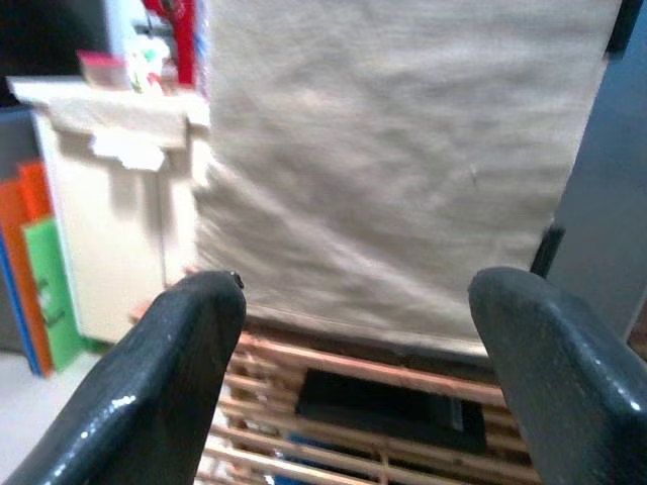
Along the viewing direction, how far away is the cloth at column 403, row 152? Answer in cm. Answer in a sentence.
From where the picture was taken, the cloth at column 403, row 152 is about 29.2 cm away.

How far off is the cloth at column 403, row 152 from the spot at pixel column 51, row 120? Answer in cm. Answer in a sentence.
The estimated distance from the cloth at column 403, row 152 to the spot at pixel column 51, row 120 is 89.6 cm.

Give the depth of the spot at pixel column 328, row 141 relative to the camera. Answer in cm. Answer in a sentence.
The distance between the lens and the spot at pixel column 328, row 141 is 30.1 cm.

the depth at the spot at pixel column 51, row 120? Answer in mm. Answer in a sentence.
The z-distance from the camera to the spot at pixel column 51, row 120 is 875 mm.

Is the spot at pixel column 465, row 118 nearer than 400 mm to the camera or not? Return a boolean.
true

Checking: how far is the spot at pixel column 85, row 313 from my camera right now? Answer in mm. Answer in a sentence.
The distance from the camera to the spot at pixel column 85, row 313 is 1105 mm.

